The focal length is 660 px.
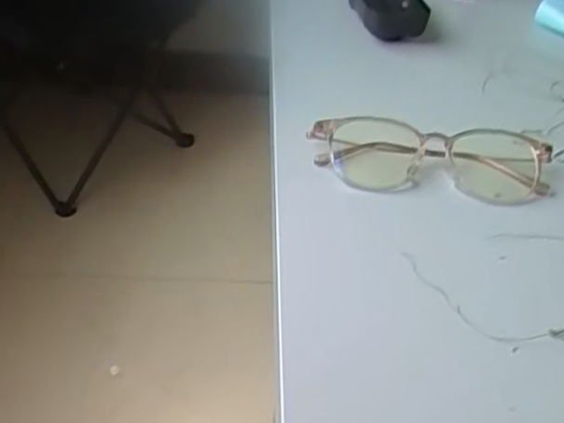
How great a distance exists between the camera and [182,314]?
1.185 meters

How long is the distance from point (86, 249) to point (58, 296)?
10.8 centimetres

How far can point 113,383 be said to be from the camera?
117.0 cm

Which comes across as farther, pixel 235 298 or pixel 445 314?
pixel 235 298

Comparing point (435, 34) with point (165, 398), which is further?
point (165, 398)

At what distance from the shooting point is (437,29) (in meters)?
0.479

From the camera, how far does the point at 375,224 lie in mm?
334

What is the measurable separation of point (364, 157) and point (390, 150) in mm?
16

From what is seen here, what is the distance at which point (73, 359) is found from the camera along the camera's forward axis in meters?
1.193

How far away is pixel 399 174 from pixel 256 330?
2.927ft

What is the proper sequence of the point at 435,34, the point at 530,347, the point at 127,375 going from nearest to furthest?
the point at 530,347, the point at 435,34, the point at 127,375

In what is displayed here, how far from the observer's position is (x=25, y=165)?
143.3cm

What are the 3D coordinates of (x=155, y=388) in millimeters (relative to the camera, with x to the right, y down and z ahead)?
(-227, 317, 1172)

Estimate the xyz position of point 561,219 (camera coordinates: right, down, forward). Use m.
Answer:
(0.147, 0.004, 0.349)

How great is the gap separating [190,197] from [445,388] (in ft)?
3.690

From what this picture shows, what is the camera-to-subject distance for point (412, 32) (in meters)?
0.475

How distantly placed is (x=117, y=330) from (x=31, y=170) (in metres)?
0.480

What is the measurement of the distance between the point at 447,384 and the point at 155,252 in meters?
0.997

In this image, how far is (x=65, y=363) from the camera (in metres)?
1.199

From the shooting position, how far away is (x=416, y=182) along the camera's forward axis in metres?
0.360

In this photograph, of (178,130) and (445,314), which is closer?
(445,314)

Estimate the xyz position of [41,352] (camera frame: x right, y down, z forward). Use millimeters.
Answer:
(-447, 262, 1213)

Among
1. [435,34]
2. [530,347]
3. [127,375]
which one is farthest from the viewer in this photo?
[127,375]
